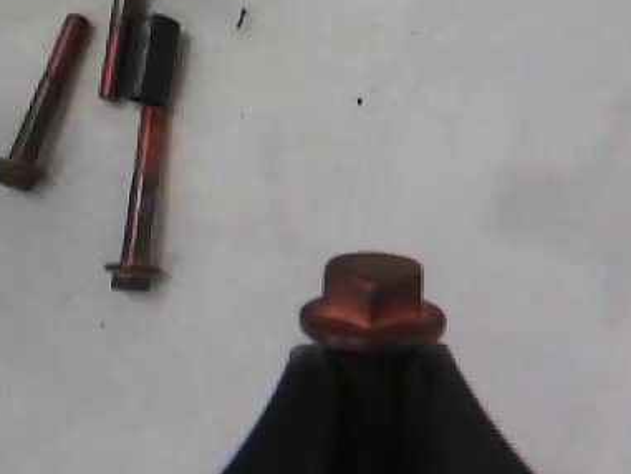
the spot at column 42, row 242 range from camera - 0.333 m.
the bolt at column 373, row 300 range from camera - 0.102 m.
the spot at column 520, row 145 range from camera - 0.314 m.
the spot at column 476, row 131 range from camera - 0.317 m.
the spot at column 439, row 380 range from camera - 0.105 m.
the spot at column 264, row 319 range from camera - 0.320 m.
